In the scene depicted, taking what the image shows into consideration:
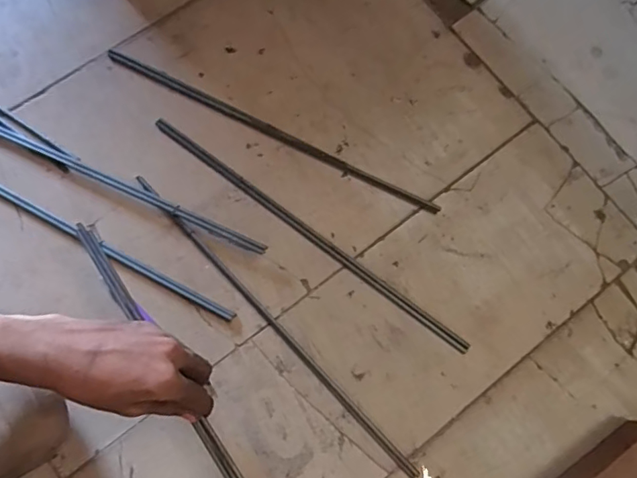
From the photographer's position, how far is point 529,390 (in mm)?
479

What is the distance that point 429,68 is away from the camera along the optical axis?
0.557 metres

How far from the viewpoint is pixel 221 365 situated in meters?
0.480

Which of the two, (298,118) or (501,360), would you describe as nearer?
(501,360)

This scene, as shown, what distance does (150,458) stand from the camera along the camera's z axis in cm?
45.6

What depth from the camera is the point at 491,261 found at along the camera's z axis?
51.1cm

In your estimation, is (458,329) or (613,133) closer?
(458,329)

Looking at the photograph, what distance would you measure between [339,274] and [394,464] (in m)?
0.185

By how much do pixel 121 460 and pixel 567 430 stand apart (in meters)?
0.422

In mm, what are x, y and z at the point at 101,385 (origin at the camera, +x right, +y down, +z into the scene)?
(-155, 104, 352)

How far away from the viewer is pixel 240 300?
19.45 inches

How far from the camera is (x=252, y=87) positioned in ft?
1.784

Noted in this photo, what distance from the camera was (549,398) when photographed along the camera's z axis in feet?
1.570

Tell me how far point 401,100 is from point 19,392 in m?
0.458

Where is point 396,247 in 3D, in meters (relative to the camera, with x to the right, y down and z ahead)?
(0.081, 0.009, 0.511)

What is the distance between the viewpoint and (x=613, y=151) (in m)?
0.544

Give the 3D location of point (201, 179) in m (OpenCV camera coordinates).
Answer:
(-0.123, -0.062, 0.519)

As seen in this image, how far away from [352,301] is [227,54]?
12.13 inches

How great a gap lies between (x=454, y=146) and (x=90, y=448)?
18.53 inches

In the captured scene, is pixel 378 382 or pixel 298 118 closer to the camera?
pixel 378 382

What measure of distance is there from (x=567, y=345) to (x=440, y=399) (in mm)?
139
